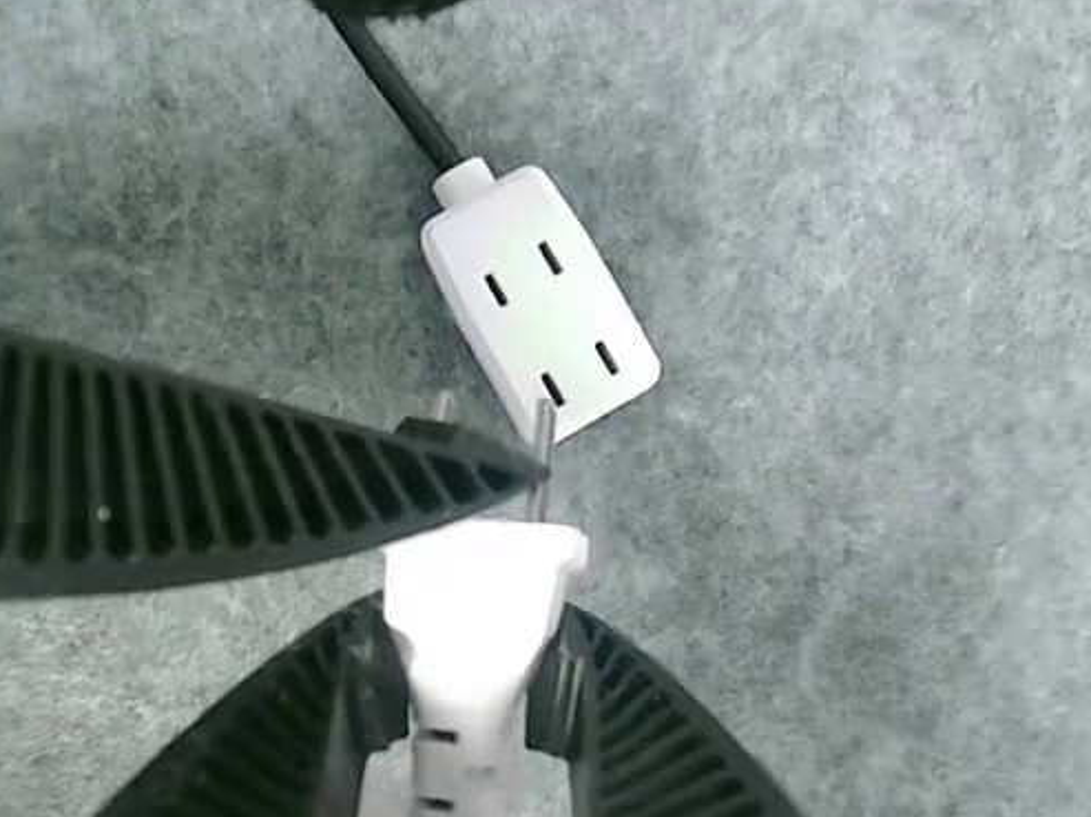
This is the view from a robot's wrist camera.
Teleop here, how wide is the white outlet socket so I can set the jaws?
Around 3.1 cm.

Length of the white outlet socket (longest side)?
Around 5.9 cm.

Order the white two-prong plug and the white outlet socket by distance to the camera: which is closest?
The white two-prong plug.

